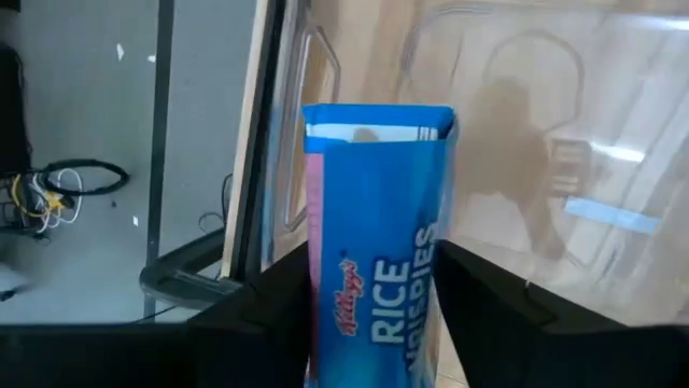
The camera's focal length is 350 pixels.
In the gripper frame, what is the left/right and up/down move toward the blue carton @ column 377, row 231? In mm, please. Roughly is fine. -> left 4 millimetres; up 25 millimetres
